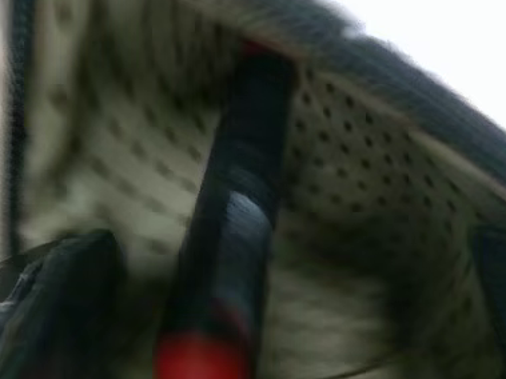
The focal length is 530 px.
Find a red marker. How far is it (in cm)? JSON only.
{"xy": [226, 258], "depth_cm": 9.1}
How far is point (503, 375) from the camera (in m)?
0.084
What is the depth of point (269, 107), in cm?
11.3
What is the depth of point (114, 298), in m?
0.094
